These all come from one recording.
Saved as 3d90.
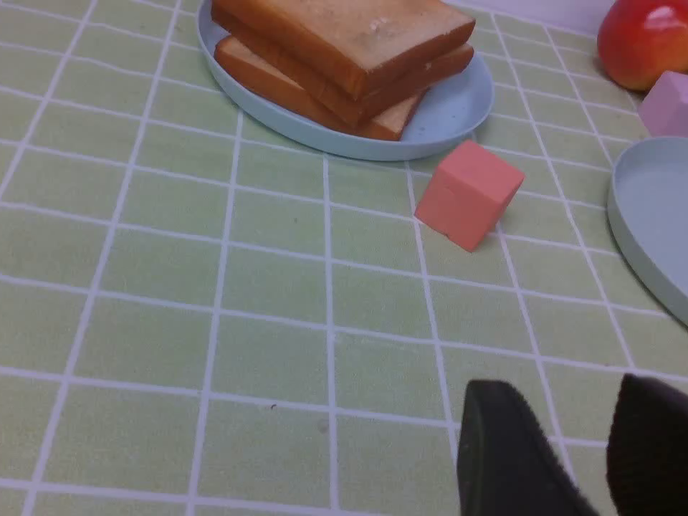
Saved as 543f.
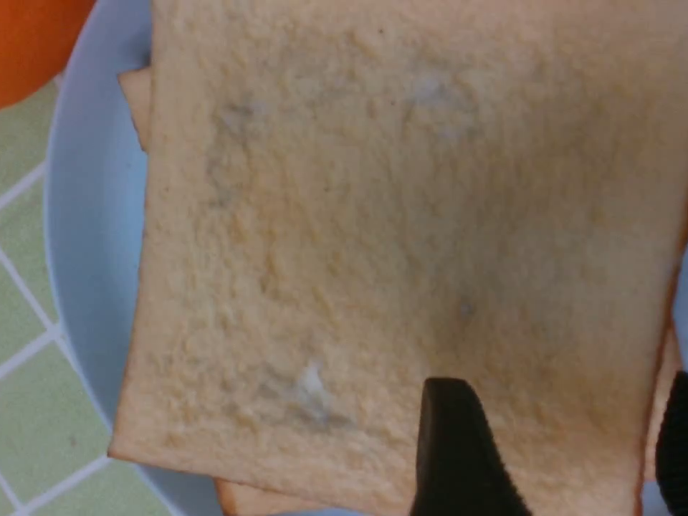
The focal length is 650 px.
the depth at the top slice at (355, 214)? The z-distance from the camera to the top slice at (355, 214) is 134 mm.
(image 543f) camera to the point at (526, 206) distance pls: Judging by eye, the point at (526, 206) is 127 mm from the camera.
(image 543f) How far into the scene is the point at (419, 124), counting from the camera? The image puts the point at (419, 124) at a depth of 130 mm.
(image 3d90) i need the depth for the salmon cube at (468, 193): The salmon cube at (468, 193) sits 325 mm from the camera.
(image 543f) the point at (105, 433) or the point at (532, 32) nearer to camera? Of the point at (105, 433) and the point at (532, 32), the lower depth value goes to the point at (532, 32).
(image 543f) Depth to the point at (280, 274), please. The distance from the camera to the point at (280, 274) is 138 mm.
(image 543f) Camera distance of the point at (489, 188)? The range from the camera to the point at (489, 188) is 128 mm.
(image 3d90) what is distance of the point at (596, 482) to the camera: In camera coordinates, the point at (596, 482) has a depth of 264 mm.
